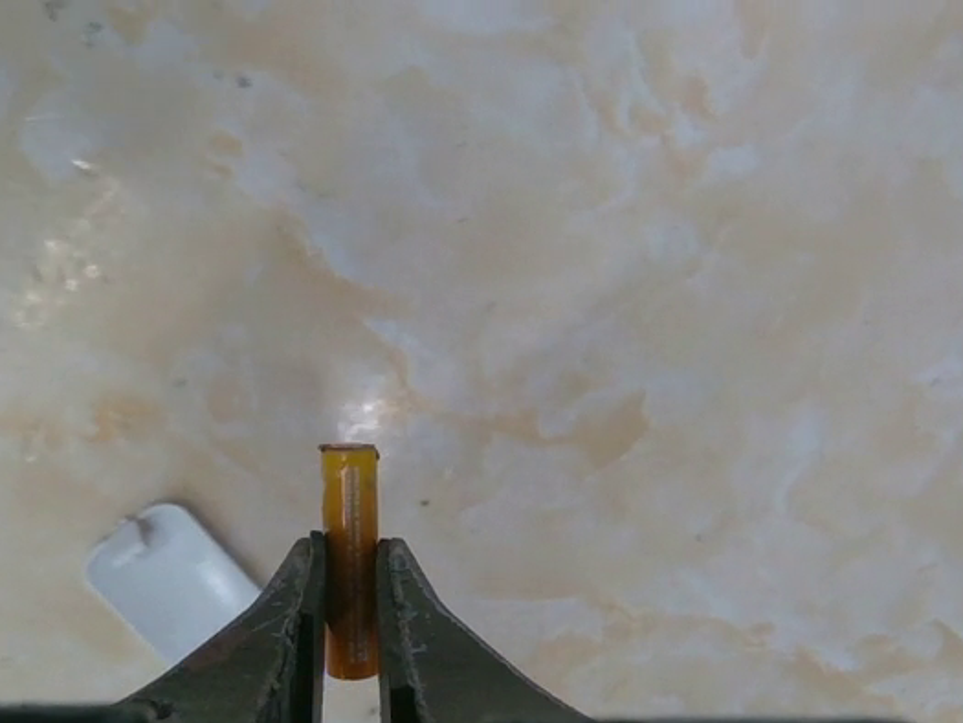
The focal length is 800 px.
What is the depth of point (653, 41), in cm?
16.5
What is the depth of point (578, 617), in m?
0.203
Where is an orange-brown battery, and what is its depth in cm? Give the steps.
Location: (349, 459)
Endpoints: (349, 444), (351, 679)
Apparent size = √((351 − 349)² + (679 − 444)²) = 235 px
Actual size ≈ 4.1 cm
Depth = focal length × actual size / apparent size = 800 × 4.1 / 235 = 14.0 cm
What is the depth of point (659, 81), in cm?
16.7
